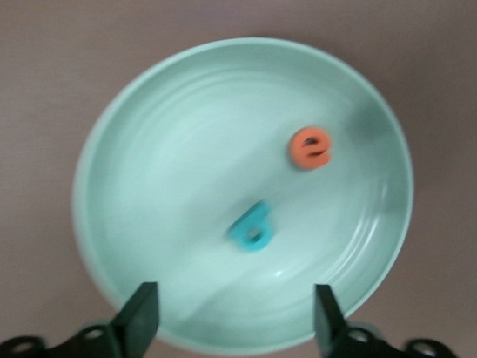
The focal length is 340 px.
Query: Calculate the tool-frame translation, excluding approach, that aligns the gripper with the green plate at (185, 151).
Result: 34 mm to the left, 69 mm up
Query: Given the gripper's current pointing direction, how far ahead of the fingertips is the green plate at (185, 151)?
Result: roughly 50 mm
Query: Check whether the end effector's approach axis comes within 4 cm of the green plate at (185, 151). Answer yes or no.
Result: no
